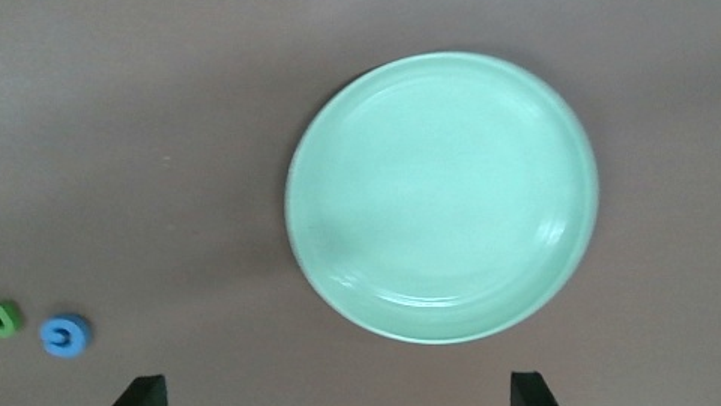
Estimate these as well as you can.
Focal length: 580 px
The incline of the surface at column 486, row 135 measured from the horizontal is 2°.
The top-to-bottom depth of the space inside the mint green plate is 2.1 cm.
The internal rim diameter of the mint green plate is 19.0 cm.
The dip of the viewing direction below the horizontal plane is 71°.
